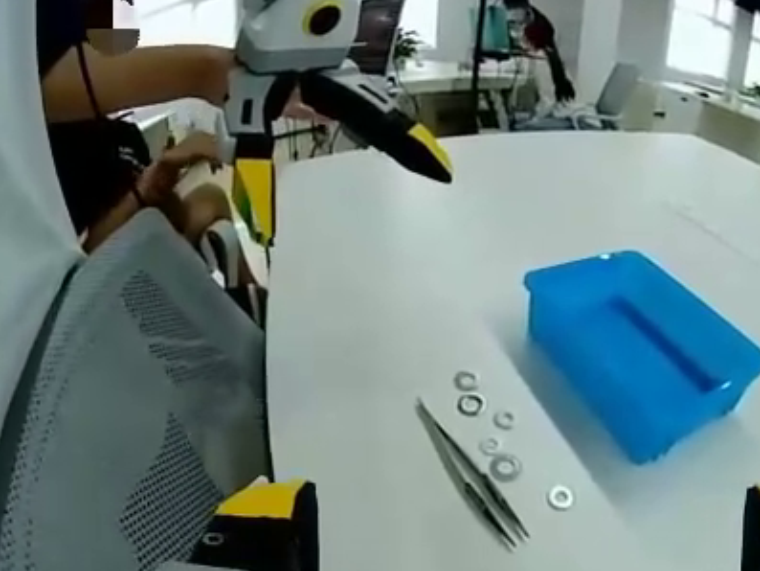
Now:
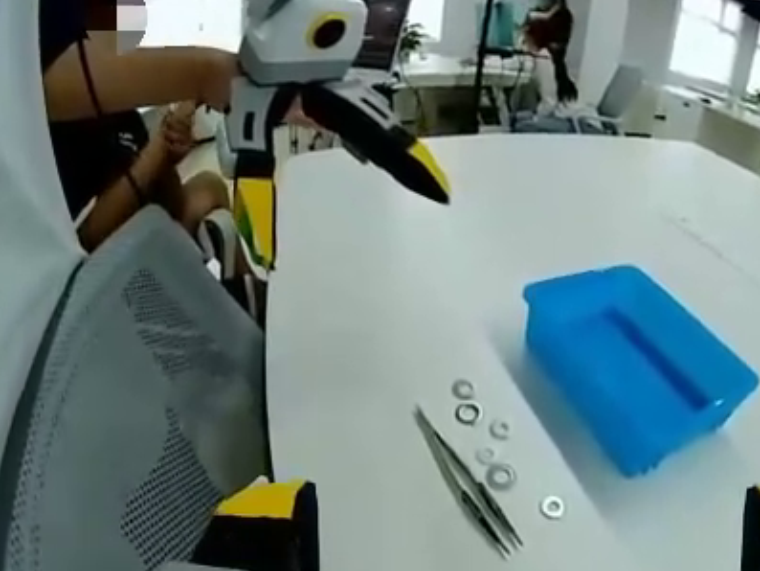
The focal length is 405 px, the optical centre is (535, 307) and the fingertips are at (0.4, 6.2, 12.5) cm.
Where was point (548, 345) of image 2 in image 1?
[552, 334]
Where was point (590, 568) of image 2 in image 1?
[600, 558]
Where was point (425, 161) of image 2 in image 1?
[427, 142]
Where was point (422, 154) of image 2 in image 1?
[422, 135]
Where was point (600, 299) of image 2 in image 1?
[605, 288]
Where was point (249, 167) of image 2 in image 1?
[248, 149]
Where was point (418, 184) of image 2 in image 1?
[420, 166]
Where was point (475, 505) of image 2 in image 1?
[479, 497]
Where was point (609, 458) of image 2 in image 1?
[618, 446]
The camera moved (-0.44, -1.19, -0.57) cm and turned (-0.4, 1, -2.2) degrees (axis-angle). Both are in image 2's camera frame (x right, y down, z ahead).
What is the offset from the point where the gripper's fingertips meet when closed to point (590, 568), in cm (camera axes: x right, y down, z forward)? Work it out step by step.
Match in image 1: (600, 558)
Lens distortion: too large to triangulate
Estimated depth ≈ 20.2 cm
Right of the camera ≈ 3.2 cm
Down from the camera ≈ 15.4 cm
From the fingertips = (right, down, depth) - fingertips = (3.2, 15.4, 20.2) - (0.4, 6.2, 12.5) = (2.8, 9.2, 7.7) cm
Between the fingers? no
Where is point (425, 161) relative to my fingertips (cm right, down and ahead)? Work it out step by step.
Match in image 1: (427, 142)
Lens distortion: too large to triangulate
Estimated depth ≈ 26.7 cm
Right of the camera ≈ -7.8 cm
Down from the camera ≈ -10.3 cm
From the fingertips = (right, down, depth) - fingertips = (-7.8, -10.3, 26.7) - (0.4, 6.2, 12.5) = (-8.2, -16.5, 14.2) cm
Between the fingers? no
